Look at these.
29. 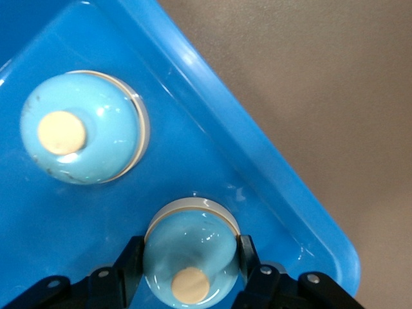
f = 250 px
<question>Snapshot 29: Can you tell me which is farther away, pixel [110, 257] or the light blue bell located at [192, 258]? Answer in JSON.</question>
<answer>{"estimate": "pixel [110, 257]"}</answer>
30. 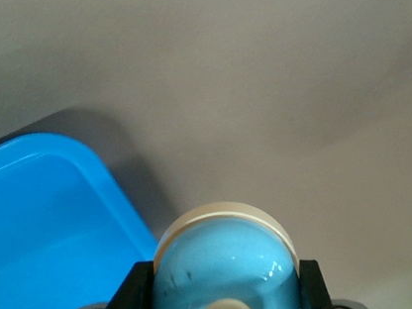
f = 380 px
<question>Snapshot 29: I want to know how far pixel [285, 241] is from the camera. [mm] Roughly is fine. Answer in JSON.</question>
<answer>{"estimate_mm": 171}</answer>
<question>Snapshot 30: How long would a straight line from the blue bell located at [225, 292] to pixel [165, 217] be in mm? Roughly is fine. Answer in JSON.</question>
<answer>{"estimate_mm": 188}</answer>
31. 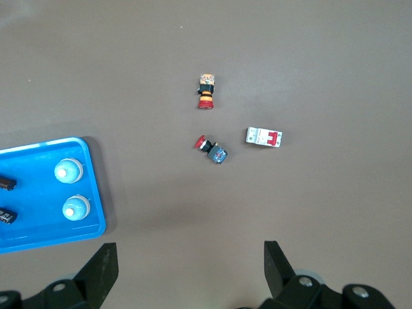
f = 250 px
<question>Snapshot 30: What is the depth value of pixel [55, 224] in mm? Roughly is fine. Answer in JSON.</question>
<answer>{"estimate_mm": 302}</answer>
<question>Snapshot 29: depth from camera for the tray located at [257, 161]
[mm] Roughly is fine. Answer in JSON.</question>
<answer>{"estimate_mm": 128}</answer>
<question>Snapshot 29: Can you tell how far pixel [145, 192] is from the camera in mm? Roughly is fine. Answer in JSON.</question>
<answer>{"estimate_mm": 162}</answer>
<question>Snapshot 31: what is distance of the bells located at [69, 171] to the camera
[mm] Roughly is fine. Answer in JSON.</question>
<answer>{"estimate_mm": 608}</answer>
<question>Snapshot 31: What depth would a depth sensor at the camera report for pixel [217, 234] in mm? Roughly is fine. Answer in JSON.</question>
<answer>{"estimate_mm": 656}</answer>
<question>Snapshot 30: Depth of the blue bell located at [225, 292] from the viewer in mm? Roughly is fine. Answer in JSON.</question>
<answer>{"estimate_mm": 131}</answer>
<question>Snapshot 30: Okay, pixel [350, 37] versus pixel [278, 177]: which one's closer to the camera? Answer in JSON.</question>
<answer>{"estimate": "pixel [350, 37]"}</answer>
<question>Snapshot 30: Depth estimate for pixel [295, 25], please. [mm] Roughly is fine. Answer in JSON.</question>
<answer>{"estimate_mm": 259}</answer>
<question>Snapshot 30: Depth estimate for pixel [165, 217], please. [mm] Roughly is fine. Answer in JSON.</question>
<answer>{"estimate_mm": 315}</answer>
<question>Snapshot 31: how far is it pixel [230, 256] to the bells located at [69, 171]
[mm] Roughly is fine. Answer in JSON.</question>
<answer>{"estimate_mm": 466}</answer>
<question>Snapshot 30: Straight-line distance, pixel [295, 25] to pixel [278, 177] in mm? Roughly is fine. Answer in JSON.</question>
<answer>{"estimate_mm": 122}</answer>
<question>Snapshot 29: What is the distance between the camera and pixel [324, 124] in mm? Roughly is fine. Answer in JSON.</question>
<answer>{"estimate_mm": 158}</answer>
